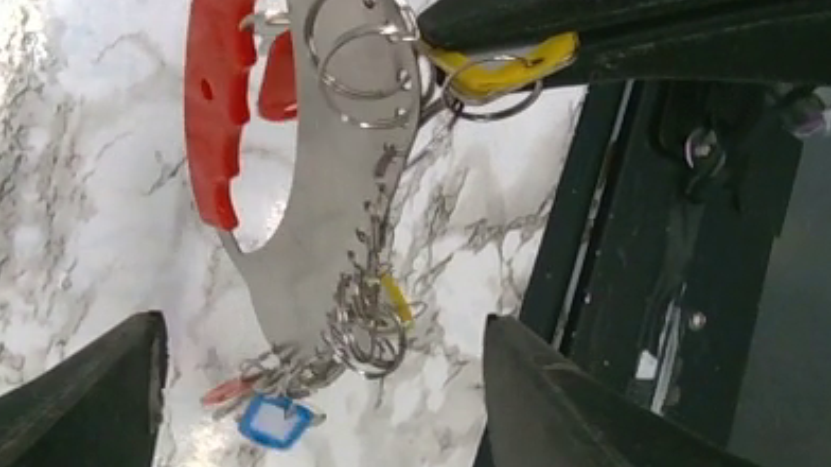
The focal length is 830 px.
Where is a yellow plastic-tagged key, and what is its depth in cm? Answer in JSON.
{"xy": [475, 79], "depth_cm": 14.9}
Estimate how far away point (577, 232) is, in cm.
45.4
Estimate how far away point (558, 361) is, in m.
0.120
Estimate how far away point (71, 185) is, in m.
0.345
